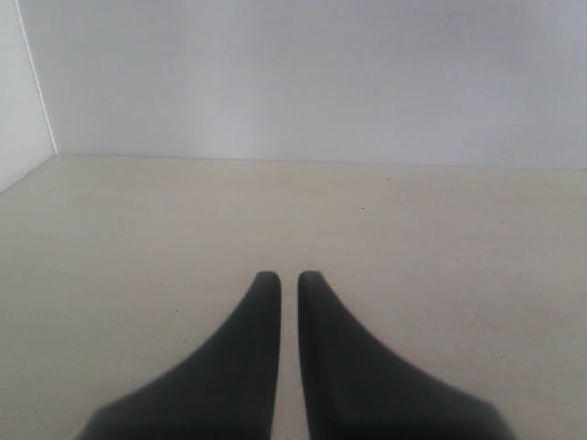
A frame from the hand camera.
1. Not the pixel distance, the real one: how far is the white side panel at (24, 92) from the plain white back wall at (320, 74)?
Around 0.401 m, point to point.
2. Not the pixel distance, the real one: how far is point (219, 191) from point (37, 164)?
Around 0.282 m, point to point.
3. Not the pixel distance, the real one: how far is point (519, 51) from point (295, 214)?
Around 0.347 m, point to point.
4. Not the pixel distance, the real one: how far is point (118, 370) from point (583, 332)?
Around 0.373 m, point to point.
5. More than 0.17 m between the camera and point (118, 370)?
Yes
